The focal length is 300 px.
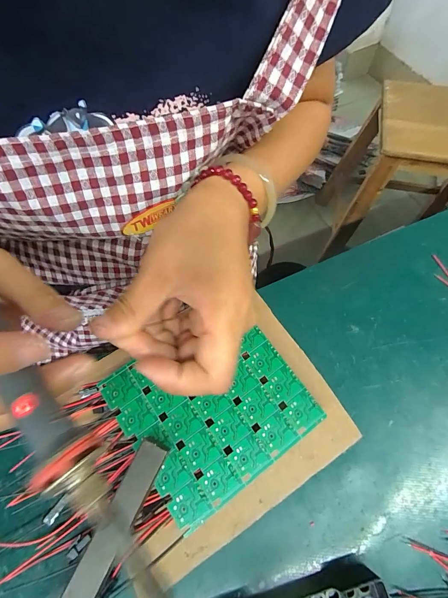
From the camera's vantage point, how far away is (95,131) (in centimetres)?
16.2

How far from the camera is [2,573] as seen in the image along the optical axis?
0.688ft

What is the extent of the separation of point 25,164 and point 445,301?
353mm

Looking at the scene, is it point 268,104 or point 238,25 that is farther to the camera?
point 268,104

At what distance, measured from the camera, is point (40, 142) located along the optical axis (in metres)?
0.159

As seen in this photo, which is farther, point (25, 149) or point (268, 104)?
point (268, 104)

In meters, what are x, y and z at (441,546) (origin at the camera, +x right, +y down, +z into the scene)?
(0.154, 0.176, 0.215)

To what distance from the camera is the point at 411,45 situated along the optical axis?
1.322 m

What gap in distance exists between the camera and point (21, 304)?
0.157 metres

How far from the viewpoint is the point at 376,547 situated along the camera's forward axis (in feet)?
0.711

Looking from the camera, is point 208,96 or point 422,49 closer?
point 208,96

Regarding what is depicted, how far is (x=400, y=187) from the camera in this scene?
3.753ft

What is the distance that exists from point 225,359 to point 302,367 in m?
0.142

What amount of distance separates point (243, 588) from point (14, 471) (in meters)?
0.189

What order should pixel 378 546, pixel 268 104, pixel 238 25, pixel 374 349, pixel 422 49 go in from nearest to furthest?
pixel 238 25 → pixel 268 104 → pixel 378 546 → pixel 374 349 → pixel 422 49

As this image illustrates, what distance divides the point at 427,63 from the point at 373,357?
1651 millimetres

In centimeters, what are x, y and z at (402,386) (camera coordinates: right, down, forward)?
(15.2, 7.5, 25.9)

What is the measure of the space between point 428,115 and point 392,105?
0.291ft

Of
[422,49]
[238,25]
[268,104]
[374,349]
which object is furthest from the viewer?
[422,49]

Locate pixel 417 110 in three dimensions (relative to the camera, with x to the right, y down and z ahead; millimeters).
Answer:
(469, -459, 736)

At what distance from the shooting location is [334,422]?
24.5 cm

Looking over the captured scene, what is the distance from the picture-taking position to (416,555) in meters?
0.214

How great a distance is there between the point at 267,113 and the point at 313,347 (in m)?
0.190
